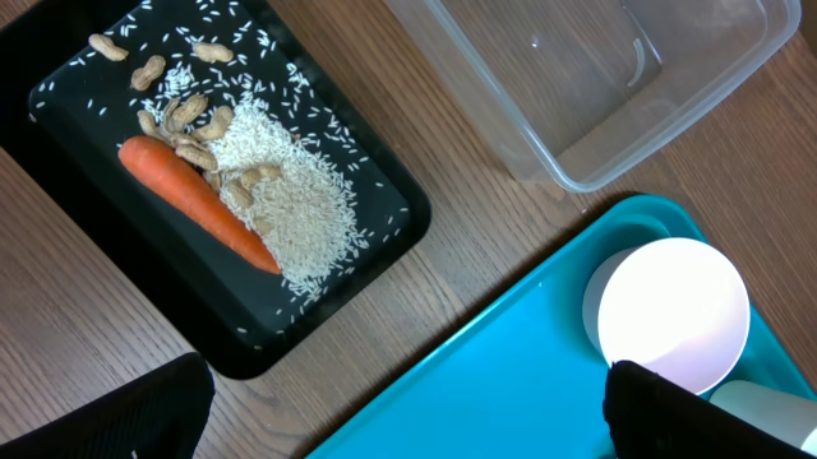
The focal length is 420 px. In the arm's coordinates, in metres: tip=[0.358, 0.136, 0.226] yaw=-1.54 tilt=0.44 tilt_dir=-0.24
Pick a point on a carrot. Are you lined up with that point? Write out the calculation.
Carrot: pixel (160, 170)
Going straight down, the gripper lands at: (370, 264)
Error right in the picture: about -0.144 m
Error up in the picture: about 0.067 m
Picture right, in the arm's axes = (cos(yaw), sin(yaw)) = (cos(-1.54), sin(-1.54)) = (0.031, -1.000)
Picture up, in the arm's axes = (-sin(yaw), cos(yaw)) = (1.000, 0.031)
Move = error right * picture right + error up * picture up = -0.144 * (0.031, -1.000) + 0.067 * (1.000, 0.031) = (0.063, 0.146) m
Goal = tip + move = (0.358, 0.136) + (0.063, 0.146) = (0.421, 0.282) m
Distance to move = sqrt(0.063^2 + 0.146^2) = 0.159 m
Lined up (within 0.02 m)? 0.159 >= 0.02, so no
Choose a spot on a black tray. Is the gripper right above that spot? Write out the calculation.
Black tray: pixel (217, 297)
Going straight down, the gripper lands at: (370, 264)
Error right in the picture: about -0.115 m
Error up in the picture: about -0.025 m
Picture right, in the arm's axes = (cos(yaw), sin(yaw)) = (cos(-1.54), sin(-1.54)) = (0.031, -1.000)
Picture up, in the arm's axes = (-sin(yaw), cos(yaw)) = (1.000, 0.031)
Move = error right * picture right + error up * picture up = -0.115 * (0.031, -1.000) + (-0.025) * (1.000, 0.031) = (-0.029, 0.114) m
Goal = tip + move = (0.358, 0.136) + (-0.029, 0.114) = (0.329, 0.250) m
Distance to move = sqrt((-0.029)^2 + 0.114^2) = 0.118 m
Lined up (within 0.02 m)? 0.118 >= 0.02, so no
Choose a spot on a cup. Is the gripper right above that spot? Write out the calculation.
Cup: pixel (665, 305)
Going straight down, the gripper lands at: (370, 264)
Error right in the picture: about 0.237 m
Error up in the picture: about -0.032 m
Picture right, in the arm's axes = (cos(yaw), sin(yaw)) = (cos(-1.54), sin(-1.54)) = (0.031, -1.000)
Picture up, in the arm's axes = (-sin(yaw), cos(yaw)) = (1.000, 0.031)
Move = error right * picture right + error up * picture up = 0.237 * (0.031, -1.000) + (-0.032) * (1.000, 0.031) = (-0.025, -0.238) m
Goal = tip + move = (0.358, 0.136) + (-0.025, -0.238) = (0.333, -0.102) m
Distance to move = sqrt((-0.025)^2 + (-0.238)^2) = 0.239 m
Lined up (within 0.02 m)? 0.239 >= 0.02, so no
